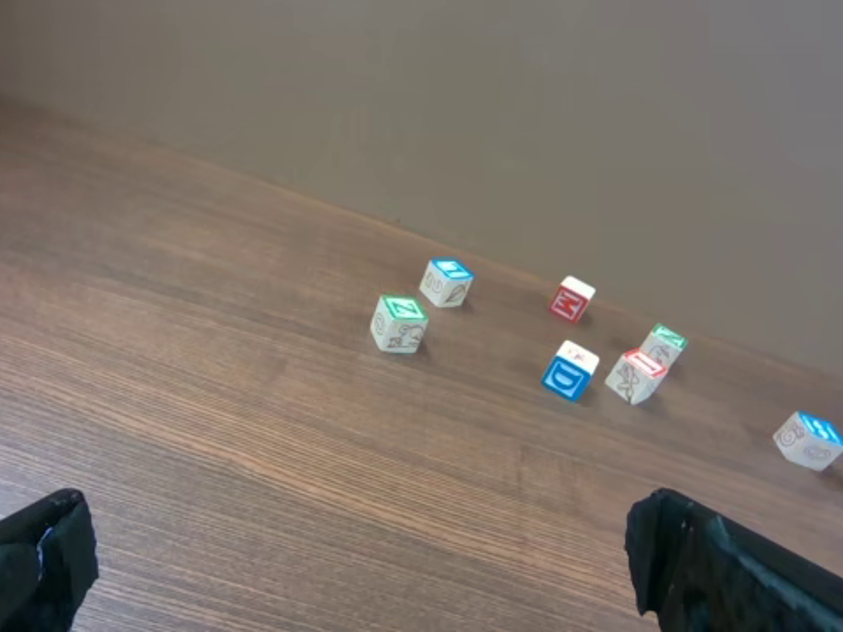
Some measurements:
The white cube at (397, 325): nearer than 17 cm to the end effector's fingertips? Yes or no?
No.
